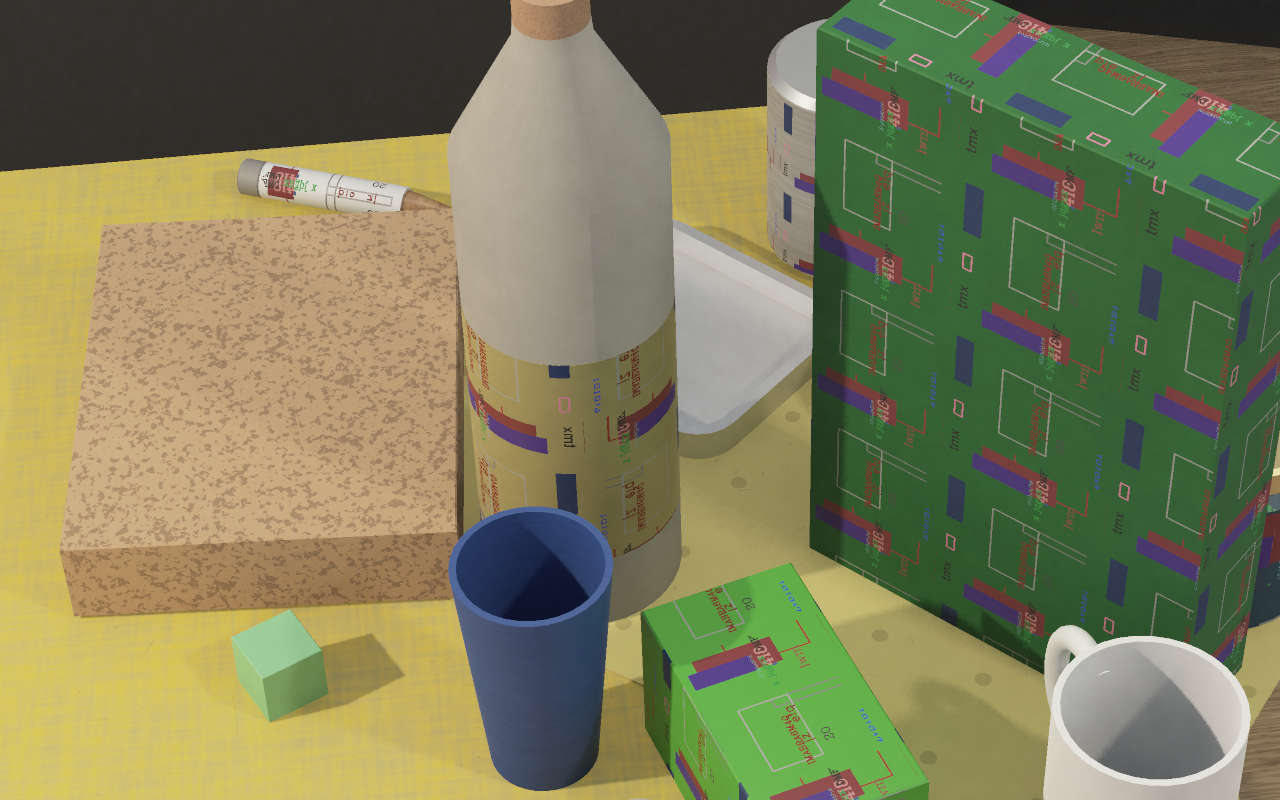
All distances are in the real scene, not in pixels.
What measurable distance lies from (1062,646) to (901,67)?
24.5cm

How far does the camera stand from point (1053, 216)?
1.149 metres

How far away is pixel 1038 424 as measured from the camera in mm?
1222

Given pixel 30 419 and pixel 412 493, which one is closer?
pixel 412 493

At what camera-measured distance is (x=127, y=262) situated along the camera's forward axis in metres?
1.459

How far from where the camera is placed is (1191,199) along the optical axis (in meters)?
1.098

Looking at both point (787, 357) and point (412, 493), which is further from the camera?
point (787, 357)

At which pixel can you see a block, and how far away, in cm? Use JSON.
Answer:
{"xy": [280, 665], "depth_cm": 129.5}

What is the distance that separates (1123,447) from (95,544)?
0.442 meters

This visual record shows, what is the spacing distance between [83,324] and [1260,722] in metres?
1.213

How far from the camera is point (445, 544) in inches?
52.43

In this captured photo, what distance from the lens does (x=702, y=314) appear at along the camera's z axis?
1.481 metres

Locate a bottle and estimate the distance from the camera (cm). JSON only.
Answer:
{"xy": [571, 293], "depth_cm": 120.9}

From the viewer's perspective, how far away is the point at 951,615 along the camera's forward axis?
1332mm

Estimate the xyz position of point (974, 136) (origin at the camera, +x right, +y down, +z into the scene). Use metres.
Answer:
(0.125, -0.098, 1.152)

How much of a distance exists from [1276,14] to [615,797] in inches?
76.56

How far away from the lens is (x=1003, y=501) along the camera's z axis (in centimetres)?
126.4

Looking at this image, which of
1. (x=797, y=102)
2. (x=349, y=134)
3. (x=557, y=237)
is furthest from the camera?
(x=349, y=134)

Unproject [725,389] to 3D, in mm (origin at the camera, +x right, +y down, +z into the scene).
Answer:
(40, -5, 1443)
